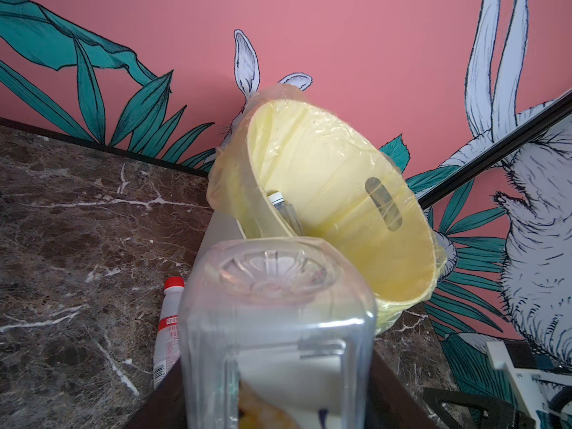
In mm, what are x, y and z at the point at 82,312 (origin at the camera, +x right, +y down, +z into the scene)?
(-282, 127, 328)

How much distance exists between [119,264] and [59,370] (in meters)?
0.138

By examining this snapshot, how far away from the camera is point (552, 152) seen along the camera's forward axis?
606mm

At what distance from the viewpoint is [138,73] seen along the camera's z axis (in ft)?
1.329

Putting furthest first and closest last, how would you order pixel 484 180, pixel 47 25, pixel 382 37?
pixel 484 180, pixel 382 37, pixel 47 25

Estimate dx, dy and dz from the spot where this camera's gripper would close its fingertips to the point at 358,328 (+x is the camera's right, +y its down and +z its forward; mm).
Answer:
(22, -20, -31)

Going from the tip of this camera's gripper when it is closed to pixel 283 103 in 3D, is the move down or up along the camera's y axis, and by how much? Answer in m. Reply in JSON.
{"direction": "up", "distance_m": 0.178}

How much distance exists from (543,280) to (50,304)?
0.957 m

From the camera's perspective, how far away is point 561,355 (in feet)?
1.785

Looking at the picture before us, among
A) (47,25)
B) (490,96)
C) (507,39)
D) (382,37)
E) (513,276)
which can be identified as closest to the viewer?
(47,25)

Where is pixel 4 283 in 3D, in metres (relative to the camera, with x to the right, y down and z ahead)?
(-0.363, 0.084, 0.301)

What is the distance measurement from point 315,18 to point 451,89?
353mm

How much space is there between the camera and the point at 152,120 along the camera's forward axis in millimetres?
472

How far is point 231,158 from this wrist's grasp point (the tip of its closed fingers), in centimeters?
17.8

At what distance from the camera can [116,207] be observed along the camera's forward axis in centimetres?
42.2

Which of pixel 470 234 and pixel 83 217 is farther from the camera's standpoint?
pixel 470 234

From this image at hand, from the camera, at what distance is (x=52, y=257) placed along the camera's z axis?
1.118 ft

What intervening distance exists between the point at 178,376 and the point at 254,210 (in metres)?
0.143

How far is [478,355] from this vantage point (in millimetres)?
664

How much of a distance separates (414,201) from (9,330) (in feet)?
1.764

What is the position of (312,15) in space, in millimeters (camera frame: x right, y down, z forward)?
(43, -305, 388)

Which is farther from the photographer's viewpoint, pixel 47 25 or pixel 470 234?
pixel 470 234

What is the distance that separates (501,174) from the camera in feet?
2.247

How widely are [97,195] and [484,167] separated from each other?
3.147 feet

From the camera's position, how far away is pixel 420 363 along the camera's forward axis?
60.4cm

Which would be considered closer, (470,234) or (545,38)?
(545,38)

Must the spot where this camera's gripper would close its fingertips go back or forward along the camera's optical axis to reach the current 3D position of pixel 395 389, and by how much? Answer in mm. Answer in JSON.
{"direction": "back", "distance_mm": 29}
